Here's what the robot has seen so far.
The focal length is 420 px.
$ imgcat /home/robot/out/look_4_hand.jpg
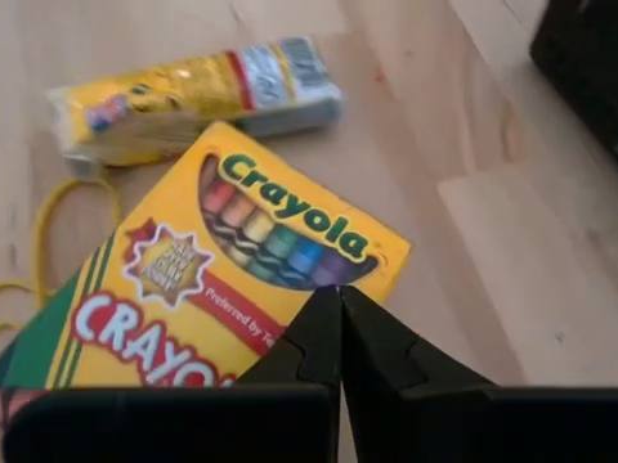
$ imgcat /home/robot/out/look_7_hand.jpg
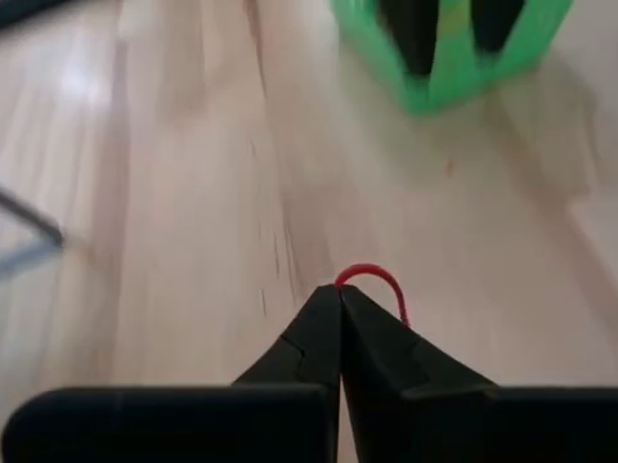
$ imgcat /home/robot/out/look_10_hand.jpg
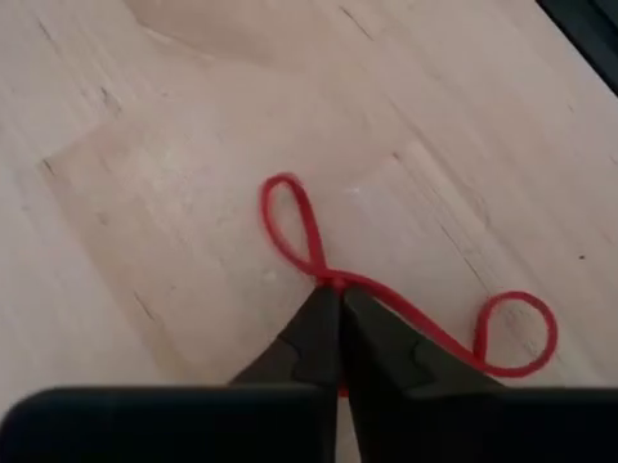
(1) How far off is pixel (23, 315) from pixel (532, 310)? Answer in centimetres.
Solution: about 12.3 centimeters
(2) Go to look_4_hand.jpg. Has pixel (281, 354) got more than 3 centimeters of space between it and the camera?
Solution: yes
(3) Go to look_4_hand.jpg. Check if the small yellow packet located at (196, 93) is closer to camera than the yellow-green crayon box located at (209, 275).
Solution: no
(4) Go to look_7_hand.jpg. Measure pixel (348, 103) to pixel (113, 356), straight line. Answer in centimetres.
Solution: about 21.6 centimeters
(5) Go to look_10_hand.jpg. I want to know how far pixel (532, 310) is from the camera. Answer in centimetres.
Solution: about 10.1 centimeters
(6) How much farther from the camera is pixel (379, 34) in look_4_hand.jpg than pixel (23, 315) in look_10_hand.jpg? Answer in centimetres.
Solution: 8.2 centimeters
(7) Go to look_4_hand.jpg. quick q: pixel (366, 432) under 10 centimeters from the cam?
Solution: yes
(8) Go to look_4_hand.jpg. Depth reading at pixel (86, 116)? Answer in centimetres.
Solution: about 12.8 centimeters
